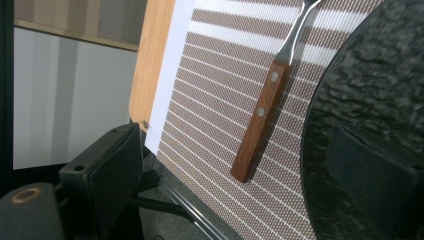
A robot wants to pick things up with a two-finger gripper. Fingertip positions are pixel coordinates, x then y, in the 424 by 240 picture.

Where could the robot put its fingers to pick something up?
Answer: [[244, 114], [282, 133]]

